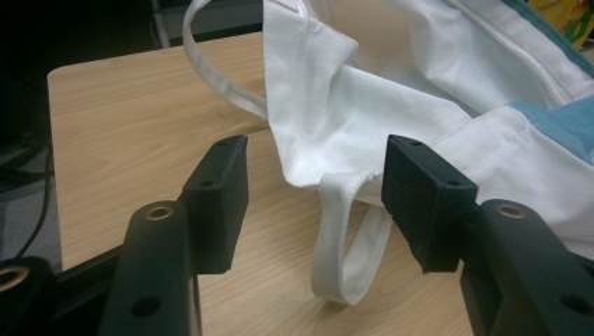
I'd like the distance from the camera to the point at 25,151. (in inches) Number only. 48.1
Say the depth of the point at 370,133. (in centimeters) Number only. 23.1
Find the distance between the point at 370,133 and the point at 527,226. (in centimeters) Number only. 16.9
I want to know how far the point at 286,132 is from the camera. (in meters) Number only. 0.210
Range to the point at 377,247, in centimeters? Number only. 21.4
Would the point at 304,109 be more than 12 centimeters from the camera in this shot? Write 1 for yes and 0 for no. 1
